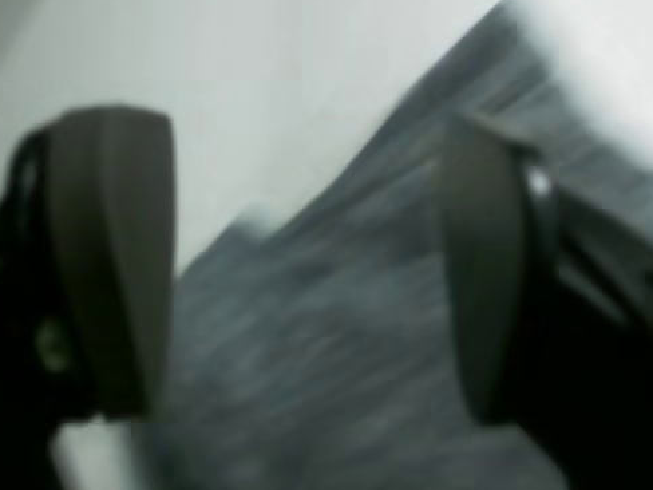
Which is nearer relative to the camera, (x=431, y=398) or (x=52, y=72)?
(x=431, y=398)

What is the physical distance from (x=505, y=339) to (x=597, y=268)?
0.58 inches

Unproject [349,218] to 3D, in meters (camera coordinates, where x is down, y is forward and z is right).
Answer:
(-0.009, 0.245, 0.008)

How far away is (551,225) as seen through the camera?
0.08 m

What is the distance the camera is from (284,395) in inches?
8.92

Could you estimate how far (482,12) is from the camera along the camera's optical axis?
26.7cm

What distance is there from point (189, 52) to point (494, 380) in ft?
0.75

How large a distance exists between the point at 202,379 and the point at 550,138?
0.14 meters

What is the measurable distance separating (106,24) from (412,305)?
0.18 meters

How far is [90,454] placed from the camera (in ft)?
0.76

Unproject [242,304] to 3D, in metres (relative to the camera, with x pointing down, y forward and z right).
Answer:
(0.019, 0.241, -0.028)

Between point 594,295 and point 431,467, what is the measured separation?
0.15m

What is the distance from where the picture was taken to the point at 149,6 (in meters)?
0.30

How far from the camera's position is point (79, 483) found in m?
0.23

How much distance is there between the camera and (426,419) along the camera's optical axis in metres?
0.22

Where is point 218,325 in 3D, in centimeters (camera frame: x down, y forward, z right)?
(2.6, 24.0, -3.5)

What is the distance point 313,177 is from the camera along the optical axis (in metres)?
0.25

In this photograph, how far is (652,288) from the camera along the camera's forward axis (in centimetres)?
7.4

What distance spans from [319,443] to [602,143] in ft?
0.43
